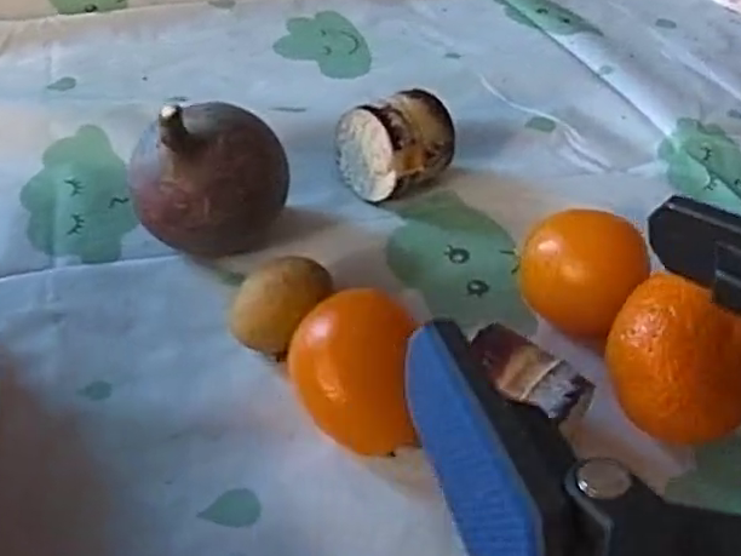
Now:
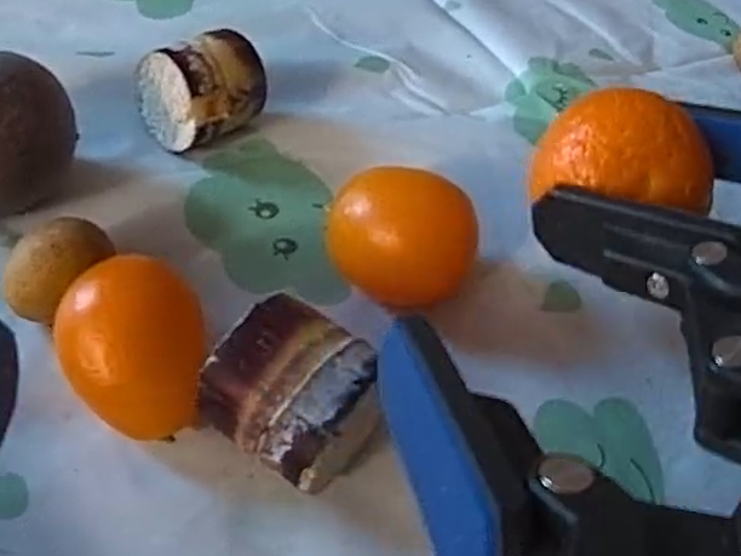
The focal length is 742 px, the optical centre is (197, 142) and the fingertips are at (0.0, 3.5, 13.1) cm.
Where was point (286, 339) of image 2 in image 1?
[506, 360]
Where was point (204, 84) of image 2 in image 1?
[403, 139]
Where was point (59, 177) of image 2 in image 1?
[272, 221]
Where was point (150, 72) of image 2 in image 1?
[352, 127]
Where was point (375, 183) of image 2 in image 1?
[563, 224]
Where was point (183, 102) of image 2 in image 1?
[384, 155]
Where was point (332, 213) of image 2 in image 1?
[524, 253]
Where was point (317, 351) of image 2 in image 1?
[532, 371]
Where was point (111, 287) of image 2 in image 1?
[342, 319]
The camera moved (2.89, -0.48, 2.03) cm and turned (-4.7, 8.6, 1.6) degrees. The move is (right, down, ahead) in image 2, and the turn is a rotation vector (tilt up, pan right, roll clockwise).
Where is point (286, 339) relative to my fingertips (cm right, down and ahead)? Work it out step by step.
Match in image 1: (506, 360)
Lens distortion: too large to triangulate
Depth: about 14.1 cm
Right of the camera: about 1.7 cm
Down from the camera: about 3.9 cm
Offset = (right, down, depth) - fingertips = (1.7, 3.9, 14.1) - (0.0, 3.5, 13.1) = (1.7, 0.4, 1.0) cm
Between the fingers? maybe
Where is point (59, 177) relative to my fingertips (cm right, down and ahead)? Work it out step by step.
Match in image 1: (272, 221)
Lens distortion: small
Without the rotation = (272, 221) rotated by (4.7, -8.6, -1.6) degrees = (162, 159)
Disparity in x = 162 - 59 = 103 px
Pixels from centre = 162 - 197 = -35 px
Depth = (focal length * move right - pixels from centre * move ahead) / disparity = (742 * 2.89 - (-35) * 2.03) / 103 = (2144.38 - (-71.05)) / 103 = 2215.43 / 103 = 21.5 cm
Right of the camera = (x - centre x) * depth / focal length = (59 - 197) * 21.5 / 742 = -4.0 cm
Down from the camera = (y - centre y) * depth / focal length = (177 - 142) * 21.5 / 742 = 1.0 cm
Offset = (right, down, depth) - fingertips = (-4.0, 1.0, 21.5) - (0.0, 3.5, 13.1) = (-4.0, -2.5, 8.4) cm
Between the fingers? no
